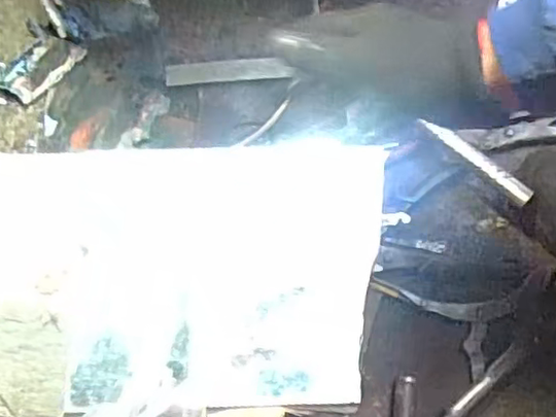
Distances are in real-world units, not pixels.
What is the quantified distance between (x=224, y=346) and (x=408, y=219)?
0.34 m

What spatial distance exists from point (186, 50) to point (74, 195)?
38.4 cm

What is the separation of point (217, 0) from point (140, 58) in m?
0.12

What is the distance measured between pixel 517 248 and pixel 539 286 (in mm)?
47

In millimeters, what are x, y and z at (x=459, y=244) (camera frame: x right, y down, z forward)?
(191, 38, 661)

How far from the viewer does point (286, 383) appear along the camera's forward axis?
1.199 feet

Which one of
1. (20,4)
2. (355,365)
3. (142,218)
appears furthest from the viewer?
(20,4)

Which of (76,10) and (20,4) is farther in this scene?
(20,4)

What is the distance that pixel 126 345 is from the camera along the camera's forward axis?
1.256 ft

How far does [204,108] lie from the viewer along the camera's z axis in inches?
28.69

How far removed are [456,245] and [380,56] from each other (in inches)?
12.31

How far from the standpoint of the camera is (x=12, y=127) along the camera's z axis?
749 millimetres

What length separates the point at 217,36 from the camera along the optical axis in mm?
756

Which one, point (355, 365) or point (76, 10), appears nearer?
point (355, 365)

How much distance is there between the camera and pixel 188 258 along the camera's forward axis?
390mm

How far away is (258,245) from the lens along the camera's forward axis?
38.4 cm

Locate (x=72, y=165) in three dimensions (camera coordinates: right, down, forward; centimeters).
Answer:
(-12.4, -2.6, 41.6)

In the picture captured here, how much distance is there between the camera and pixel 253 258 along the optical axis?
38.3 centimetres

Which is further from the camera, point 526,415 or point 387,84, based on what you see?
point 526,415

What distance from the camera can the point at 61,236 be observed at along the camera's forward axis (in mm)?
405

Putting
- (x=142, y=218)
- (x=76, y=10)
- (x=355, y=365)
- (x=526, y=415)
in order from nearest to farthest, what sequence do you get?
(x=355, y=365)
(x=142, y=218)
(x=526, y=415)
(x=76, y=10)

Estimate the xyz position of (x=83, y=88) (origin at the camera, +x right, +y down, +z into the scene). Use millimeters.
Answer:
(-206, -129, 734)
